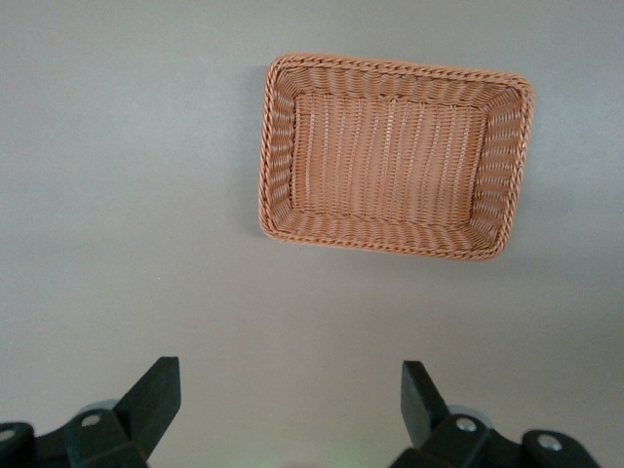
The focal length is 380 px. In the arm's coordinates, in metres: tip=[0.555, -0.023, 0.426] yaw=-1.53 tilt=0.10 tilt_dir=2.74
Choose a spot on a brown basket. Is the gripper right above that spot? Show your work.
Brown basket: pixel (391, 156)
Spot straight below the gripper: (319, 233)
Gap right in the picture ≈ 0.105 m
Gap up in the picture ≈ 0.107 m
Picture right, in the arm's axes = (cos(yaw), sin(yaw)) = (cos(-1.53), sin(-1.53)) = (0.041, -0.999)
Picture up, in the arm's axes = (-sin(yaw), cos(yaw)) = (0.999, 0.041)
Move = gap right × picture right + gap up × picture up = 0.105 × (0.041, -0.999) + 0.107 × (0.999, 0.041) = (0.111, -0.101) m
Goal = tip + move = (0.555, -0.023) + (0.111, -0.101) = (0.666, -0.124) m
Length of the move = √(0.111² + (-0.101)²) = 0.150 m
Lined up (within 0.02 m)? 0.150 ≥ 0.02, so no
